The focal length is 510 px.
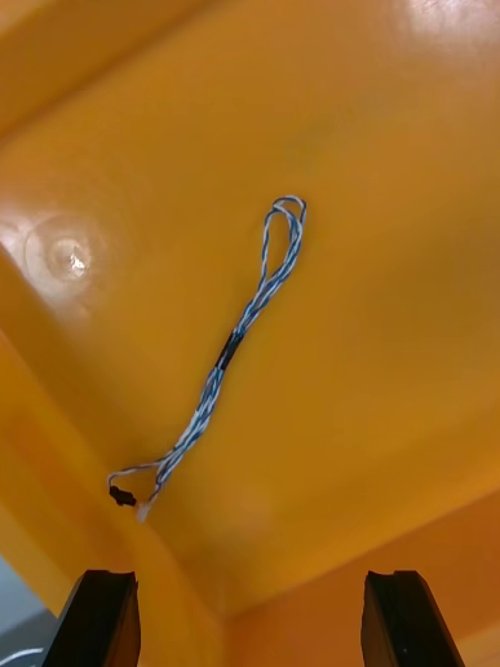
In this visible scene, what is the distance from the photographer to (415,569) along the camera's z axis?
254 mm

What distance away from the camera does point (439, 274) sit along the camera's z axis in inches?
9.20

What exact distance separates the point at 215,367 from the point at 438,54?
16.4 centimetres

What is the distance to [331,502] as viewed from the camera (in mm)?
268

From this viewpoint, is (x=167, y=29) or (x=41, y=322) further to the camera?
(x=41, y=322)

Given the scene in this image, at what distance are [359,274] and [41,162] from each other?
0.482 ft

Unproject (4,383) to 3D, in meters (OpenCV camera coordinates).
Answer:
(-0.108, 0.022, 0.224)

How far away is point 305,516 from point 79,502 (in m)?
0.116

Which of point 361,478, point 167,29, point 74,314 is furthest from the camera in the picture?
point 361,478

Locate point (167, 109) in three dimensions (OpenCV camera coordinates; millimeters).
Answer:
(-34, -93, 212)

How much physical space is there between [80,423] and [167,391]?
0.046m

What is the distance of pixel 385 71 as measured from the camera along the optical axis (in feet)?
0.686

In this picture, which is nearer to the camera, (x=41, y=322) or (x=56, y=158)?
(x=56, y=158)

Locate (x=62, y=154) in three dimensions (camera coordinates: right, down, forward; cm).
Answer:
(-7.9, -7.6, 21.6)

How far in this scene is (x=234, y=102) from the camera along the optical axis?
21.2 cm

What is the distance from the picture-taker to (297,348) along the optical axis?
9.55 inches

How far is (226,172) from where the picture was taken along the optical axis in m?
0.220

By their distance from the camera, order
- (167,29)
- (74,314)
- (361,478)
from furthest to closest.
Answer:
(361,478) > (74,314) > (167,29)

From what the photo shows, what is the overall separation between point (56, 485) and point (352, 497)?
0.147 meters

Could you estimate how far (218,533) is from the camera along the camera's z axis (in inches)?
10.73

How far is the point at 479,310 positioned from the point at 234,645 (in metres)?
0.216

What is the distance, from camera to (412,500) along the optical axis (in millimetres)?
269

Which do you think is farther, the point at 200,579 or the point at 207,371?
the point at 200,579
